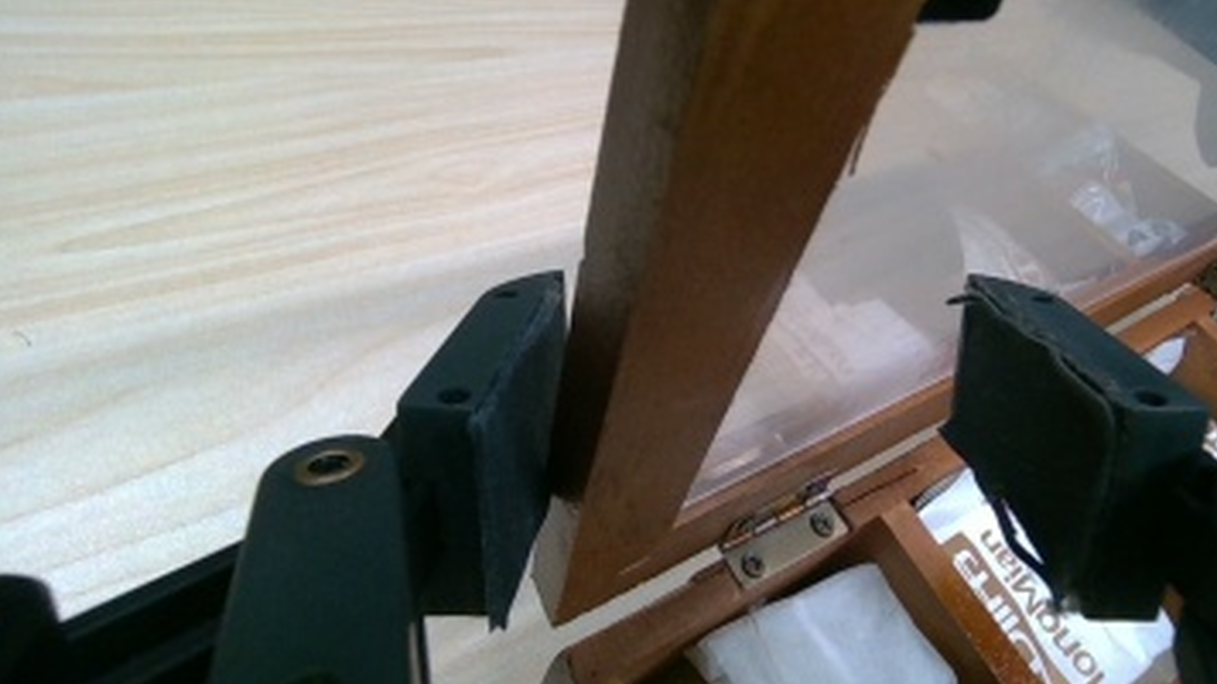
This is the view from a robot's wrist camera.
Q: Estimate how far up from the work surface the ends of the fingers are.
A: 3.3 inches
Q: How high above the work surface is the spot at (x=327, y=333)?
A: 0.0 inches
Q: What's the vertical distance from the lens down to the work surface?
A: 6.6 inches
